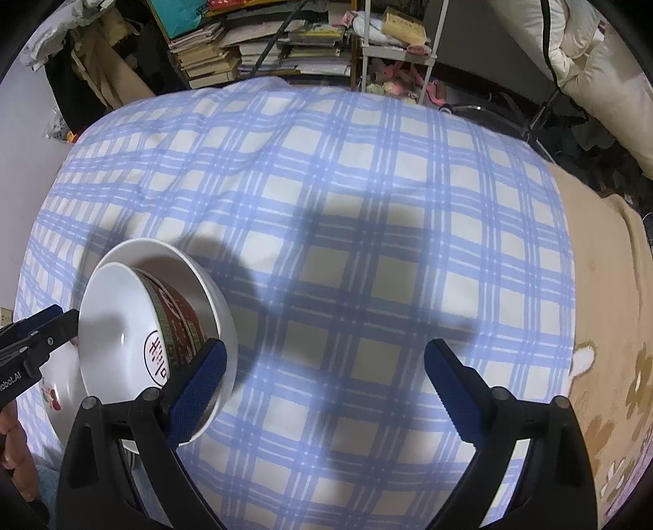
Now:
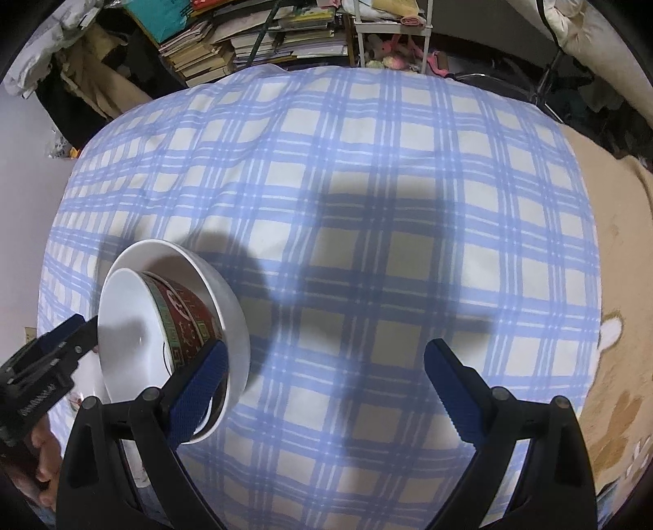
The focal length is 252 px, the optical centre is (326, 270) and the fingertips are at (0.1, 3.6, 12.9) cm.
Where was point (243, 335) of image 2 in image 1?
[233, 341]
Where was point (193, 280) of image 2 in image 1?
[185, 281]
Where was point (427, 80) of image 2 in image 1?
[426, 112]
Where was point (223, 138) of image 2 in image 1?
[225, 145]
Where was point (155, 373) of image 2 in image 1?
[135, 372]
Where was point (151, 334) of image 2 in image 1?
[132, 333]
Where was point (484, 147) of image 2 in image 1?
[473, 182]
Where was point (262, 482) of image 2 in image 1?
[236, 489]
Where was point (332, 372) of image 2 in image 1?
[313, 384]
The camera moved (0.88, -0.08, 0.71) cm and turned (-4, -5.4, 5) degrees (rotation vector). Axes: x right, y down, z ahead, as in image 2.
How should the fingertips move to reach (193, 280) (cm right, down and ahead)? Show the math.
Same point in image 1: (185, 281)
Lens distortion: too large to triangulate
Estimated depth ≈ 16.5 cm
Right of the camera ≈ -9.6 cm
Down from the camera ≈ 0.7 cm
From the fingertips = (right, down, depth) − fingertips = (-9.6, 0.7, 16.5) − (0.1, 3.6, 12.9) = (-9.7, -2.9, 3.6) cm
Between the fingers? no
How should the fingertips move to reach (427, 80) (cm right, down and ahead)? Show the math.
Same point in image 1: (426, 112)
Lens distortion: too large to triangulate
Estimated depth ≈ 19.4 cm
Right of the camera ≈ 10.8 cm
Down from the camera ≈ -20.2 cm
From the fingertips = (right, down, depth) − fingertips = (10.8, -20.2, 19.4) − (0.1, 3.6, 12.9) = (10.7, -23.8, 6.5) cm
Between the fingers? no
